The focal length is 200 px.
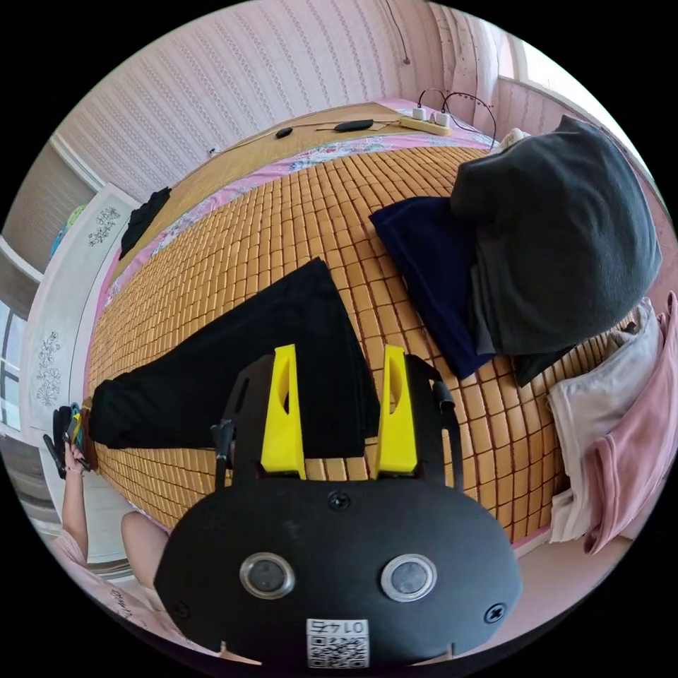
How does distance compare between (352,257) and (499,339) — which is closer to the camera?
(499,339)

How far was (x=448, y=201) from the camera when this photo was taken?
20.3 centimetres

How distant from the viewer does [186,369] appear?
290mm

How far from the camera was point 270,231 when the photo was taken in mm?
342

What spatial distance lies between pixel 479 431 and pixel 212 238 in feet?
2.075

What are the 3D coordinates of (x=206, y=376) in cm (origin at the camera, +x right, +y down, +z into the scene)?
(-21.1, 4.8, 27.3)

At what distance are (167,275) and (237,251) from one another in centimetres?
28.5

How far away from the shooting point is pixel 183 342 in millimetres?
313

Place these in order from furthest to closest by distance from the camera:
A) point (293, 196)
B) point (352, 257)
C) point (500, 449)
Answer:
point (293, 196), point (352, 257), point (500, 449)

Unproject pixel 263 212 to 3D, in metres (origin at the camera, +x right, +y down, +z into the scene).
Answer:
(-0.173, -0.301, 0.370)

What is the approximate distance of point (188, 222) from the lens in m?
0.488

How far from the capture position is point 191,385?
0.278 m

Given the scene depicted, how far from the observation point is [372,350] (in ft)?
0.751

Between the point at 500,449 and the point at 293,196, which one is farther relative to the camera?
the point at 293,196

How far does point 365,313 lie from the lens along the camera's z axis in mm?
244

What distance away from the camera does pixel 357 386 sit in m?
0.218

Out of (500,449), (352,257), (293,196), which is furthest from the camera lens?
(293,196)

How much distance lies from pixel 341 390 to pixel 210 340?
0.236 m

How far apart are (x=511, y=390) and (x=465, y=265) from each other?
0.153m

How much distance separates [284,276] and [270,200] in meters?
0.261

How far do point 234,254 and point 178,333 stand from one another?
7.83 inches

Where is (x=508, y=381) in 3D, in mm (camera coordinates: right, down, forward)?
(195, 41, 180)

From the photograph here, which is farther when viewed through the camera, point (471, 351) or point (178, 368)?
point (178, 368)
